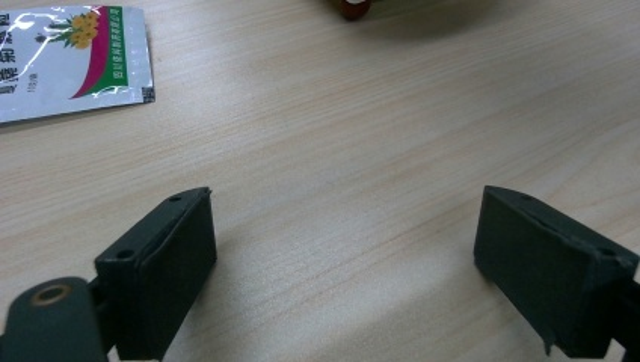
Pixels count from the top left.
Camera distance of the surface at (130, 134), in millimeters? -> 139mm
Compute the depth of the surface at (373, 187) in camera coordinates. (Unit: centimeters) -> 13.1cm
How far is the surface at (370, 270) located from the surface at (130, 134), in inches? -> 4.5in
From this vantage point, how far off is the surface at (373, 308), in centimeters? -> 10.9cm
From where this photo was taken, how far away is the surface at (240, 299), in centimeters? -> 10.9cm
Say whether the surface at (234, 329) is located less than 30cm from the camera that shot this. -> Yes
